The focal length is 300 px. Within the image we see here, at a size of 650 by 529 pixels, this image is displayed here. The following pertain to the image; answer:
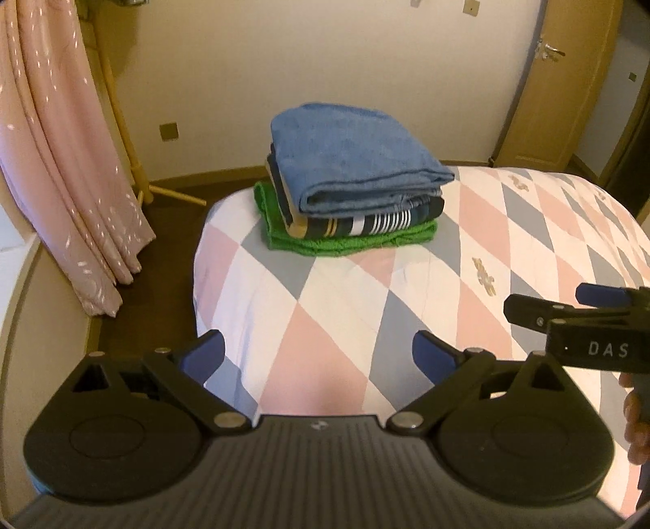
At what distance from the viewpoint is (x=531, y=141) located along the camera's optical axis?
1.47 meters

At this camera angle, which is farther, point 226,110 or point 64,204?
point 226,110

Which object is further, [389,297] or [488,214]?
[488,214]

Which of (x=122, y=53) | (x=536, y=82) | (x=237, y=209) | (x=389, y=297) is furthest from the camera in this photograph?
(x=536, y=82)

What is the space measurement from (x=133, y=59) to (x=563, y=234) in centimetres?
155.4

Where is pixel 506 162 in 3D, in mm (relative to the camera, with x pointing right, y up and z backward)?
(1187, 645, -1601)

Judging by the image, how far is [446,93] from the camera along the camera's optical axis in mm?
1287

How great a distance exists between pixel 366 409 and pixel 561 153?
226.9 centimetres

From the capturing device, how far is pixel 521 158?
5.148ft

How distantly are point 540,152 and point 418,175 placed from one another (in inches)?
73.53

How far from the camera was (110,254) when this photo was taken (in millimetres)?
831

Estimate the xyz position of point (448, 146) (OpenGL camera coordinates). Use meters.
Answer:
(0.743, 0.684, -1.564)

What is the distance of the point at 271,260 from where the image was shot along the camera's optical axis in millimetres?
435

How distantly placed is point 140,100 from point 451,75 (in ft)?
4.80

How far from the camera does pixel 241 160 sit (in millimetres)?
1387

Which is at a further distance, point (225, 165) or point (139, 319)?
point (225, 165)

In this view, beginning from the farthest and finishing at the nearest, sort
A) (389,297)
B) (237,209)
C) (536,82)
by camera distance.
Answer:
(536,82), (237,209), (389,297)

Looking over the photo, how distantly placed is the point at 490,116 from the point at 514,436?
1899mm

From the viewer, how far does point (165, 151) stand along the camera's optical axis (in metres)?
1.24

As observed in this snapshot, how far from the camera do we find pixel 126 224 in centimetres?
92.8

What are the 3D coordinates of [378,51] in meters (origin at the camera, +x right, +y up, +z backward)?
(0.254, 0.930, -1.081)

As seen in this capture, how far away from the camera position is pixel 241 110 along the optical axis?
46.61 inches

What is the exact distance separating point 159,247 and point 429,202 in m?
1.07
